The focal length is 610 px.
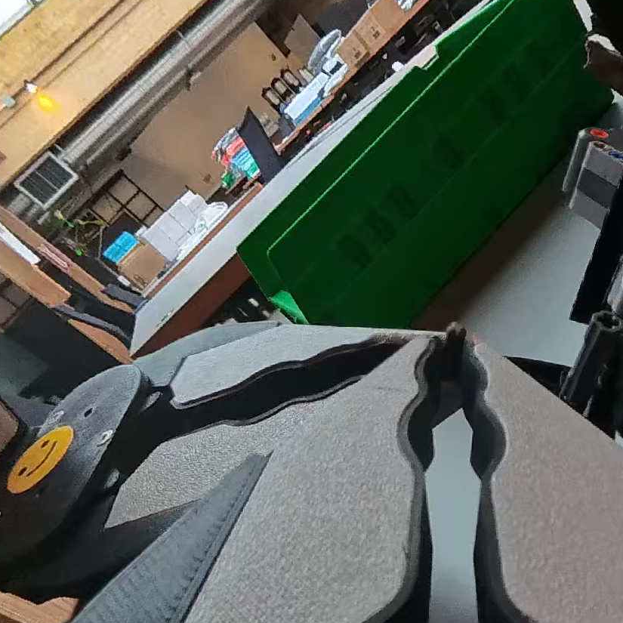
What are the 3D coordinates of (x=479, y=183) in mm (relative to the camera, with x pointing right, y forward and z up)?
(120, 425, 88)

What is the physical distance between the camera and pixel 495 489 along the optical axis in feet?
0.270

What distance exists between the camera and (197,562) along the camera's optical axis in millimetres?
79

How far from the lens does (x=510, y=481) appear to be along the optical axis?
84 mm

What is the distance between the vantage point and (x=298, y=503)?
86 mm

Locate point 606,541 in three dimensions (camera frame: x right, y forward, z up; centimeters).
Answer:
(3.8, 7.0, -3.0)

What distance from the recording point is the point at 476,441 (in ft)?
0.345

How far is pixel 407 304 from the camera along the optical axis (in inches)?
16.83

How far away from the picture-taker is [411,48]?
3491 millimetres

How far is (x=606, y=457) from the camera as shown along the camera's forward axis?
86mm

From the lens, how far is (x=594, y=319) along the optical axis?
0.416 ft
